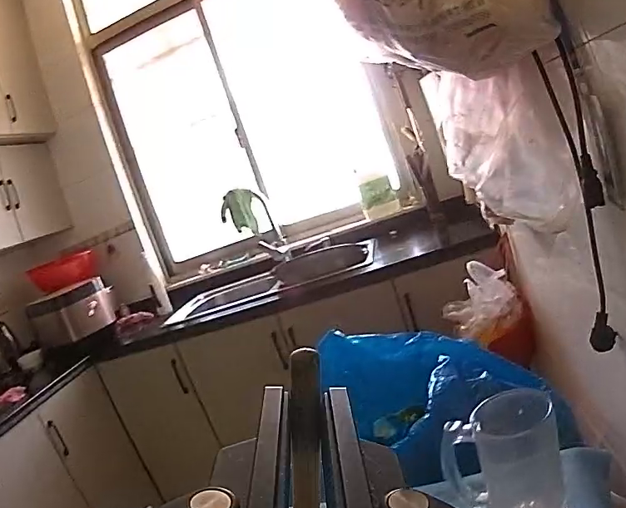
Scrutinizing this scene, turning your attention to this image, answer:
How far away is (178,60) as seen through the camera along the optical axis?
82.82 inches

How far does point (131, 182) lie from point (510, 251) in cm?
165.9

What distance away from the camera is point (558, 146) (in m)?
0.563

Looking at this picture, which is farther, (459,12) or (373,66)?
(373,66)

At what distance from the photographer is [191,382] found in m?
1.652

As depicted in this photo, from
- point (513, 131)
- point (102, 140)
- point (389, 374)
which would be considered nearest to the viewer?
point (513, 131)

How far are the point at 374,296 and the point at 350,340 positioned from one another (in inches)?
25.96

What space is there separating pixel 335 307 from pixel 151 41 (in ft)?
4.903

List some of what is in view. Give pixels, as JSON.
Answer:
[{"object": "clear glass mug", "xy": [514, 463]}]

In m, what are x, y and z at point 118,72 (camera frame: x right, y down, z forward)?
(-0.898, -0.852, 2.158)

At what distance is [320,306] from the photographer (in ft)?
5.033

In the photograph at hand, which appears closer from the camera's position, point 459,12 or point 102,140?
point 459,12

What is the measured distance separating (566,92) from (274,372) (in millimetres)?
1290

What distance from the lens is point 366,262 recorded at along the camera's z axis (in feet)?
5.176

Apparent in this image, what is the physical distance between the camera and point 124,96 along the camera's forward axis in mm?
2179

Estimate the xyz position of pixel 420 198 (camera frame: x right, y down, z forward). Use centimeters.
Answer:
(41.6, -21.6, 194.3)

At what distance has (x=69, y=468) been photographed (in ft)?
4.568

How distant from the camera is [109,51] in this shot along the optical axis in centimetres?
214.4
